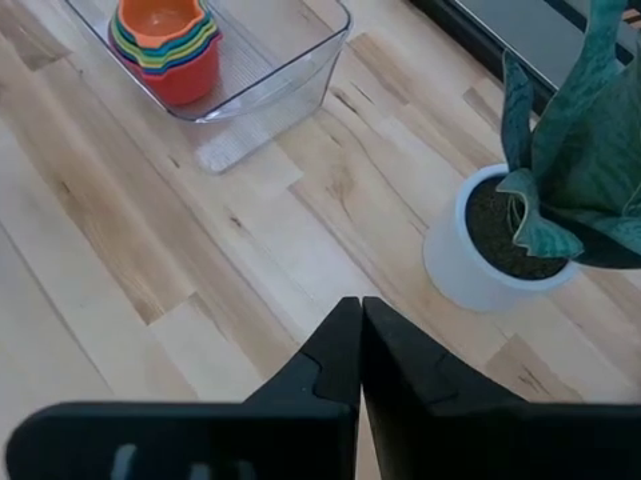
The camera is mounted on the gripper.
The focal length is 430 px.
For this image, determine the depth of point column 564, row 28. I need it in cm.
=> 47 cm.
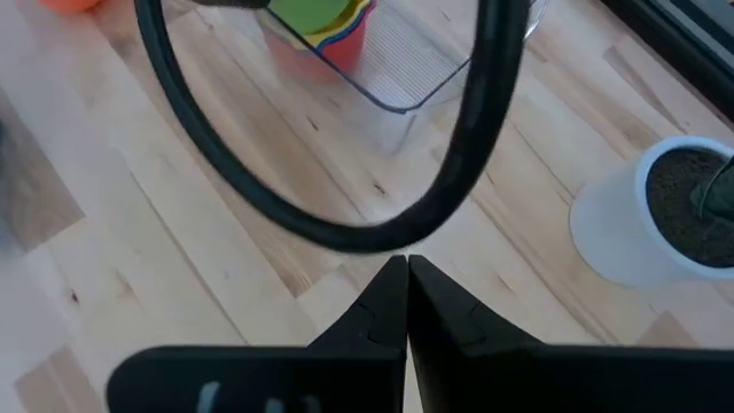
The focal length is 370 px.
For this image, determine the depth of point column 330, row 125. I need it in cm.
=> 31 cm.
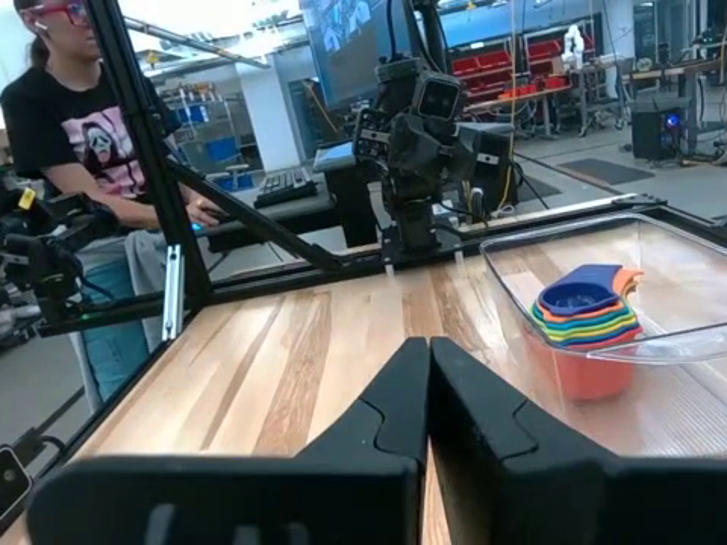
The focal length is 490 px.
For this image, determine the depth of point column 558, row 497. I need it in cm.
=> 4 cm.
